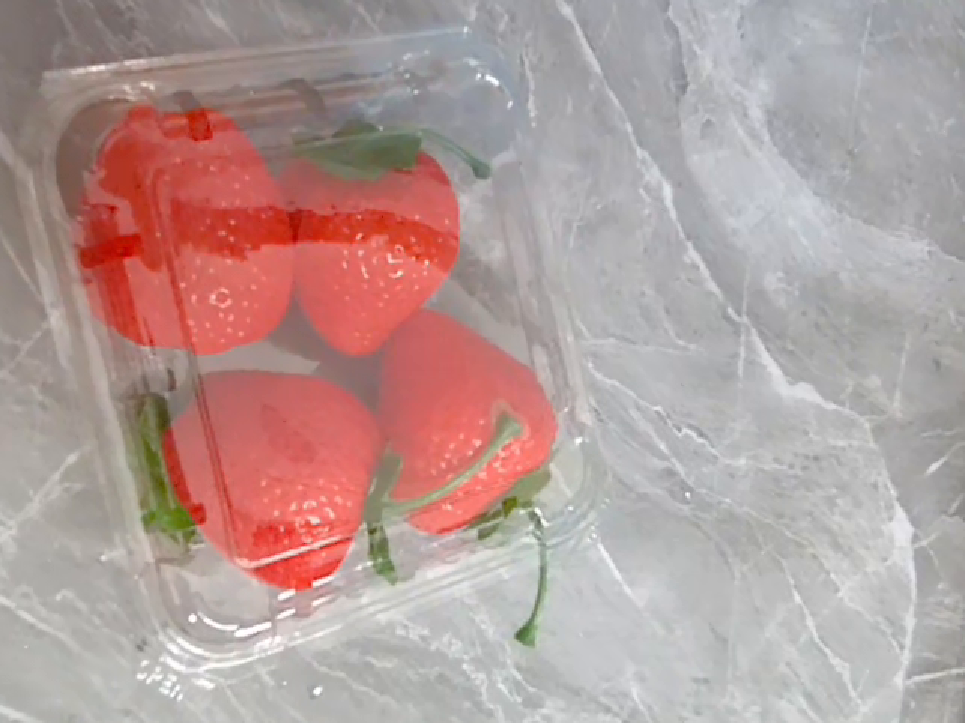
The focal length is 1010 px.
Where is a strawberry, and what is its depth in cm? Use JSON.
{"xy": [179, 230], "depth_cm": 17.4}
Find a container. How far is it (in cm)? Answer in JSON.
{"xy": [289, 236], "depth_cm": 18.5}
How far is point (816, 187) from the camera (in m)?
0.300
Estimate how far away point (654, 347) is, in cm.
27.2
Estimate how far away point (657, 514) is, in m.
0.271
